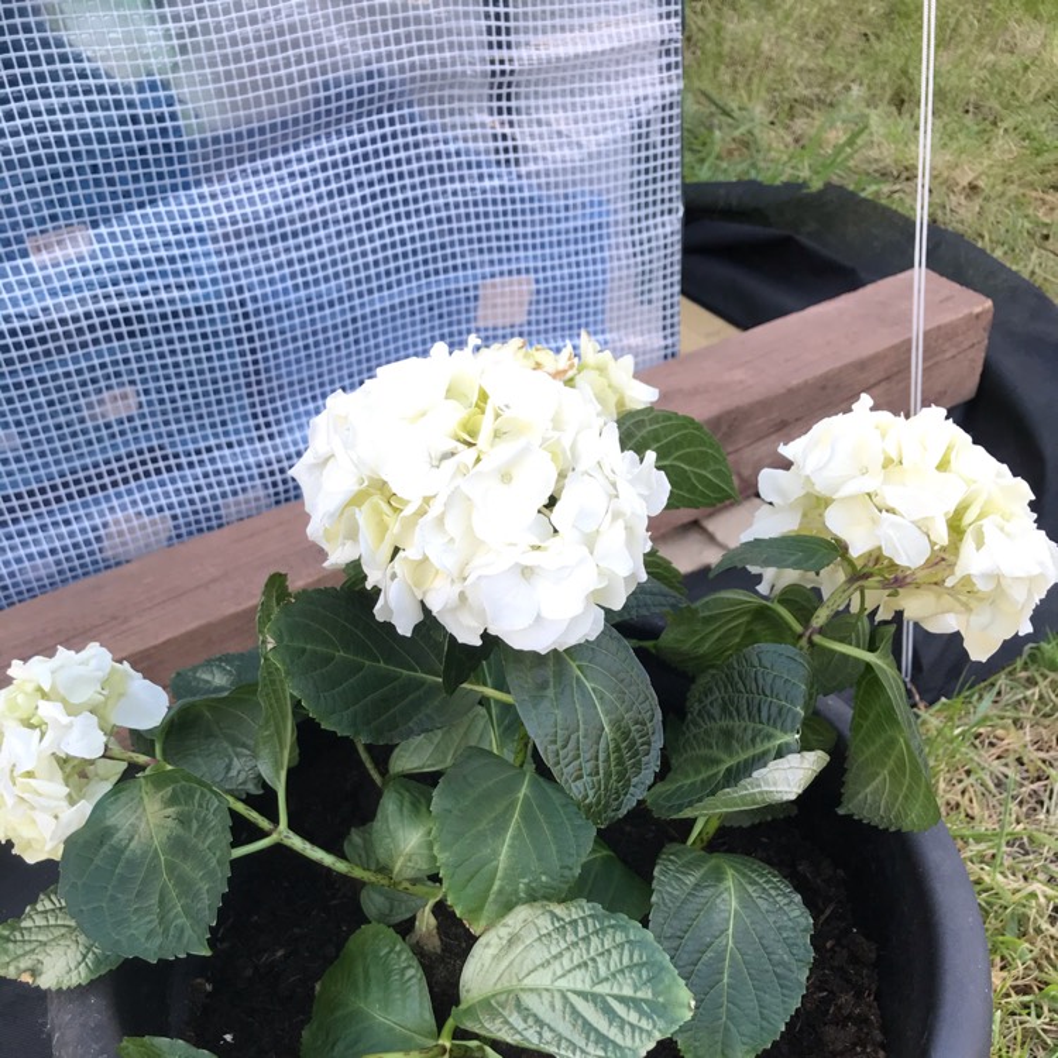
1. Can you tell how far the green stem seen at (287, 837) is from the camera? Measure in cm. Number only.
78.2
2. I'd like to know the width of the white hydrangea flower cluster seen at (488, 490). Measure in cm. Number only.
14.5
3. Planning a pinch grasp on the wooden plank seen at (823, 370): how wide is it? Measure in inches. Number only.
3.4
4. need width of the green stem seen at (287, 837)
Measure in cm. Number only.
0.6
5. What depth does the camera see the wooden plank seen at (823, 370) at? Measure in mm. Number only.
1411
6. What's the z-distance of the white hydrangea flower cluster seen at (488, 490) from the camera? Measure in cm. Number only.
67.6
